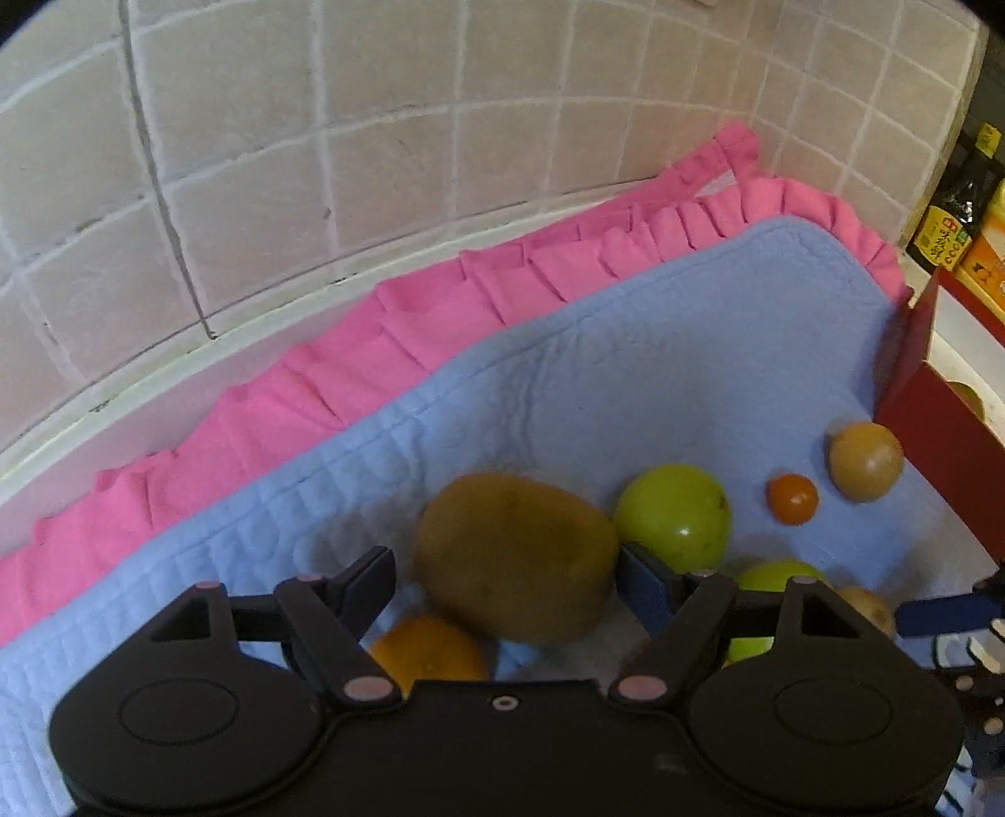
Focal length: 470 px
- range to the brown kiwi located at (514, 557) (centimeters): 13
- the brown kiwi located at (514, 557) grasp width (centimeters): 6
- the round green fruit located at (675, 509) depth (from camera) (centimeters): 16
